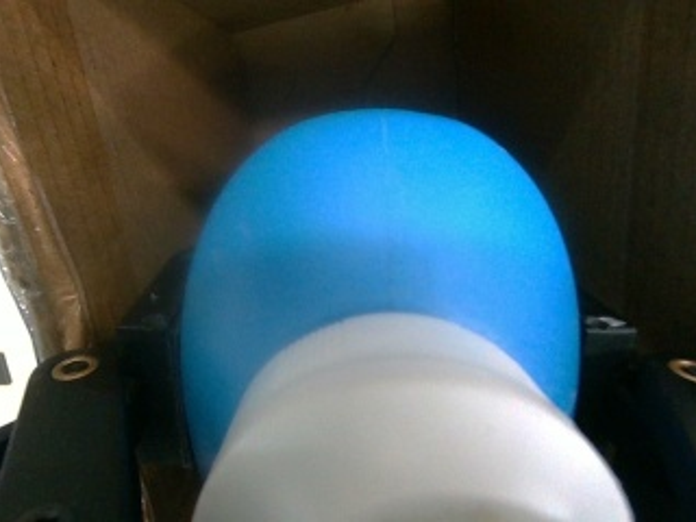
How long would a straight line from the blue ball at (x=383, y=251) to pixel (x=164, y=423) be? Looks like 47 mm.
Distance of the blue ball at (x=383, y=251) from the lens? The depth is 71 mm.
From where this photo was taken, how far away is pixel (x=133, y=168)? 91 mm or so.
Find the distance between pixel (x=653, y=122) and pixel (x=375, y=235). roughly 53 mm
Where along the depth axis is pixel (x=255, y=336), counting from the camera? That's 72 mm.
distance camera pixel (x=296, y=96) Pixel (x=296, y=96) sits about 204 mm away.
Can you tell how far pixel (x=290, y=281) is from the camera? It's 72 mm away.
